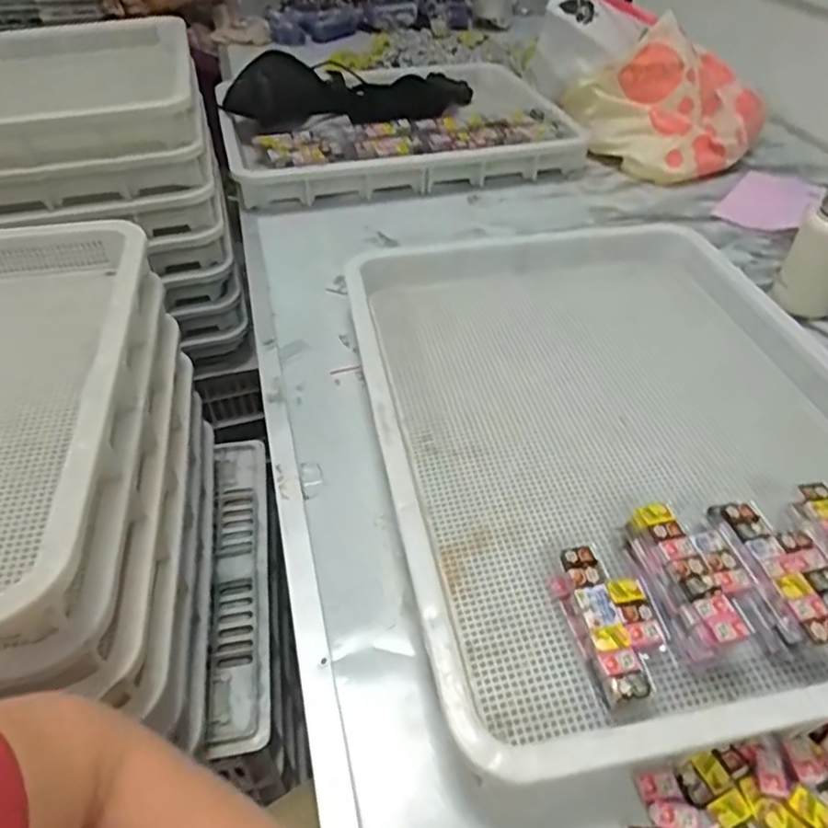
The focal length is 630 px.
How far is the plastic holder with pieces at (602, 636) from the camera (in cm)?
47.5
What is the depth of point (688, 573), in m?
0.463
